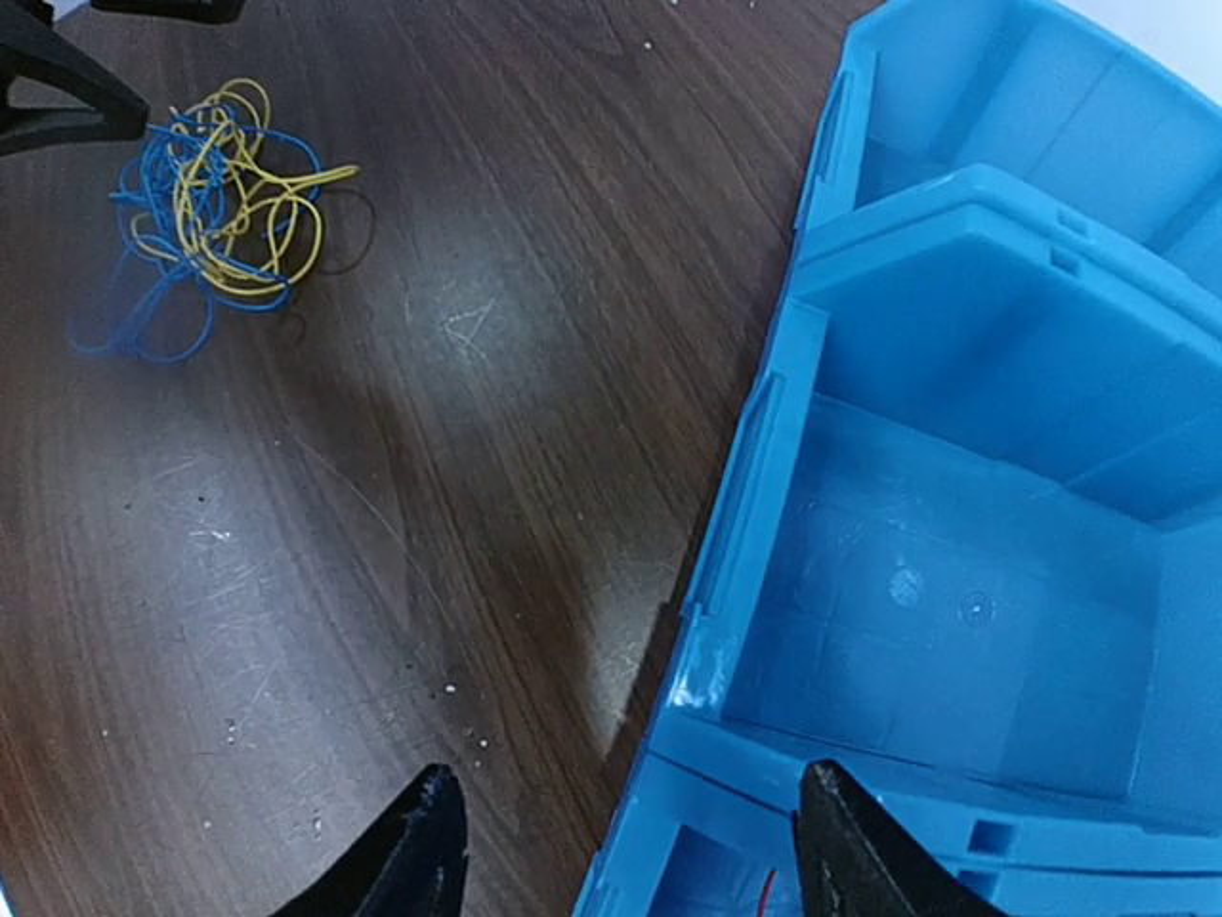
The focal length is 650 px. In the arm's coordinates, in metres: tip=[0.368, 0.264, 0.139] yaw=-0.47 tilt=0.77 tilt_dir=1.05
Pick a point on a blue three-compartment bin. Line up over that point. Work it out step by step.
Blue three-compartment bin: at (957, 593)
Going straight down, the gripper lands at: (611, 741)
Error right in the image ≈ 0.133 m
Error up in the image ≈ 0.046 m
Image right, in the arm's axes = (cos(yaw), sin(yaw)) = (cos(-0.47), sin(-0.47)) = (0.892, -0.453)
Image up, in the arm's axes = (-sin(yaw), cos(yaw)) = (0.453, 0.892)
Move = error right * image right + error up * image up = 0.133 * (0.892, -0.453) + 0.046 * (0.453, 0.892) = (0.139, -0.019) m
Target = tip + move = (0.368, 0.264) + (0.139, -0.019) = (0.507, 0.245) m
Length of the move = sqrt(0.139^2 + (-0.019)^2) = 0.140 m
Lined up before the move (within 0.02 m)? 0.140 >= 0.02, so no
